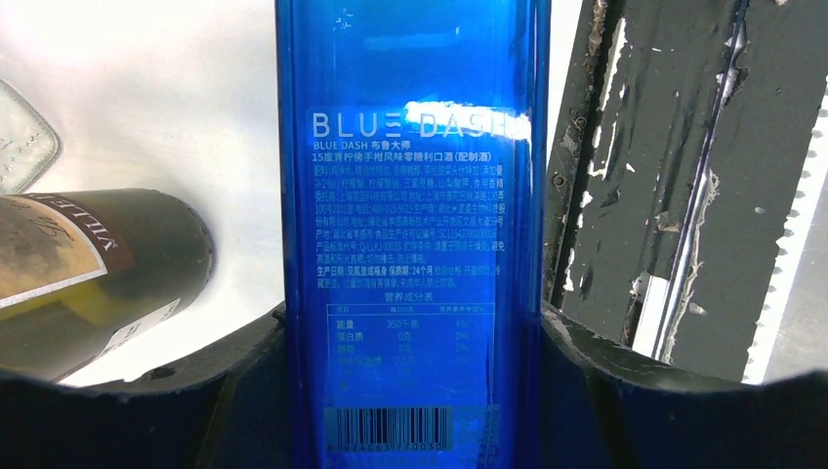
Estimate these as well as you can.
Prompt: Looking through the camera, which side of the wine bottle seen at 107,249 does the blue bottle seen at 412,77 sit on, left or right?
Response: Right

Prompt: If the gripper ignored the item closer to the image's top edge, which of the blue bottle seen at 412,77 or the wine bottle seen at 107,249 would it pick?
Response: The wine bottle

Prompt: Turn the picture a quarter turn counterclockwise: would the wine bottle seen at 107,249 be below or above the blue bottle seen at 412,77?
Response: Below

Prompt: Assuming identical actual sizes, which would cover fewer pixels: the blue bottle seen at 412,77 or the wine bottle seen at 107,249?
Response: The wine bottle

